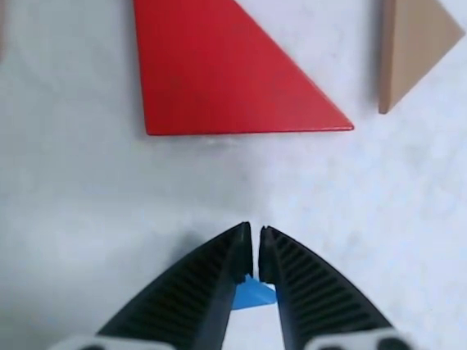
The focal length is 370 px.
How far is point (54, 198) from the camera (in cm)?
12.7
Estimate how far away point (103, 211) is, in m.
0.129
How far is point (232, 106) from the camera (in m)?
0.114
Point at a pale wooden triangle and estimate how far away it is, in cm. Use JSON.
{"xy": [421, 31], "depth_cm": 11.2}
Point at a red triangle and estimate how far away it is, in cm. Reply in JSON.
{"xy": [215, 76], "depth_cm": 11.2}
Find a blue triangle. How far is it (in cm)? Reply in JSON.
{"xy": [251, 293], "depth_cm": 13.3}
